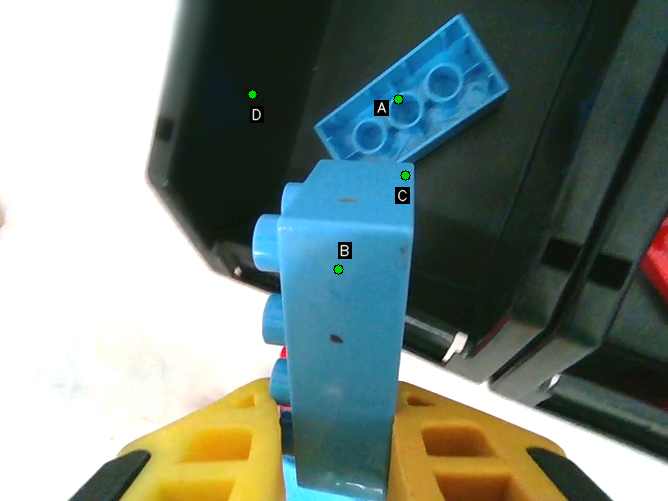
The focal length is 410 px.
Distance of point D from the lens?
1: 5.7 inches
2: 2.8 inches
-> 1
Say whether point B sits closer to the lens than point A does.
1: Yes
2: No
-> 1
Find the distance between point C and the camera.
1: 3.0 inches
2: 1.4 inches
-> 1
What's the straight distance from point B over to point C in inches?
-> 1.0 inches
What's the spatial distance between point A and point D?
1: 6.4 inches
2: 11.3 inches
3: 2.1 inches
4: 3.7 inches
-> 3
